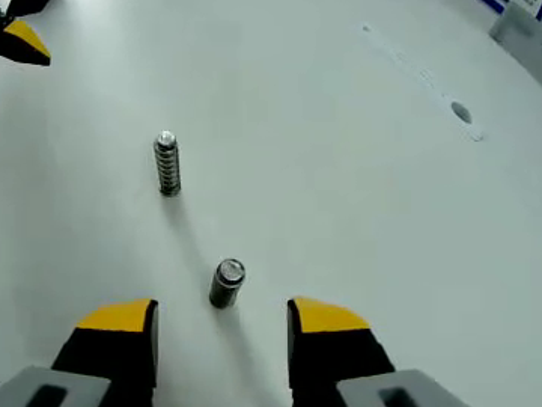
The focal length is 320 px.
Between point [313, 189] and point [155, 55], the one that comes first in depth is point [313, 189].
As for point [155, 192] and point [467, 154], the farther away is point [467, 154].
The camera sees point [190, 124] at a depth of 266 millimetres.
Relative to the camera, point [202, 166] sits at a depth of 245 millimetres.
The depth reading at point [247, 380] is 172 millimetres.
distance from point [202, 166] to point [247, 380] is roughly 162 millimetres
